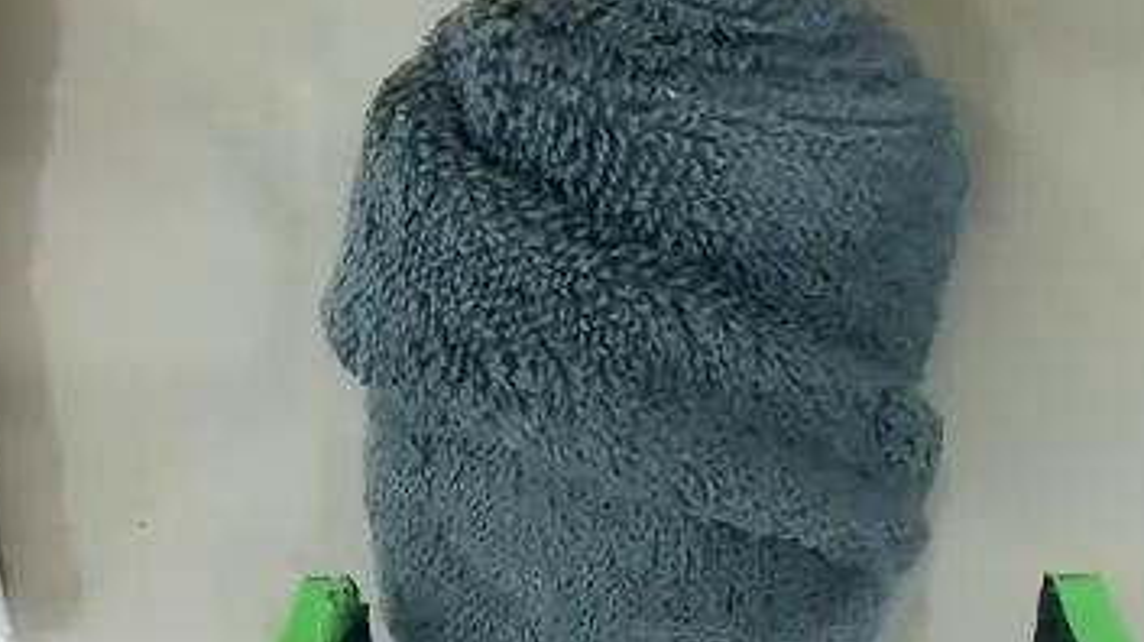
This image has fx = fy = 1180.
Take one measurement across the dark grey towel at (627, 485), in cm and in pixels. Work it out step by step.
Real span ≈ 6.8 cm
Endpoints: (364, 458), (928, 517)
Apparent span = √((928 − 364)² + (517 − 458)²) = 567 px
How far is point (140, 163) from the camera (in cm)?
19.5
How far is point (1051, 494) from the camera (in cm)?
19.0
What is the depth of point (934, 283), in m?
0.142
